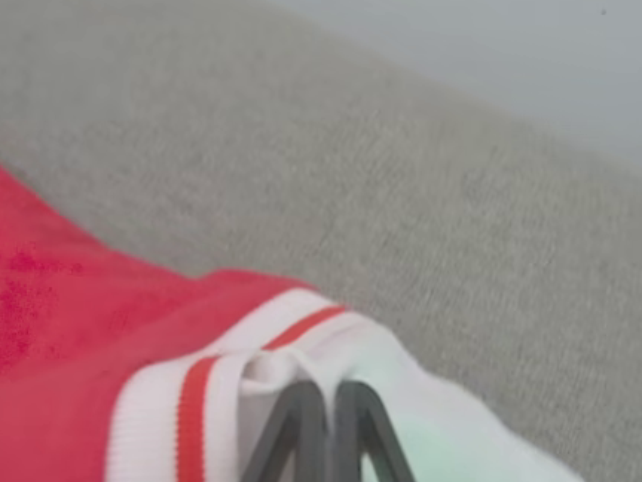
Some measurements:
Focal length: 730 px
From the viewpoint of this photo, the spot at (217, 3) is 13.3 inches away.
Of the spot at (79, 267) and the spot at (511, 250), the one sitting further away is the spot at (511, 250).
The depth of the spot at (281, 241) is 10.2 inches.
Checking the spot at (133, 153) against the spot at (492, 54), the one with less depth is the spot at (133, 153).
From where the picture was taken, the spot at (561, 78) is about 19.6 inches away.
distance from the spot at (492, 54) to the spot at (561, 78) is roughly 1.9 inches
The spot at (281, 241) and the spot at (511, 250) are 3.5 inches apart.
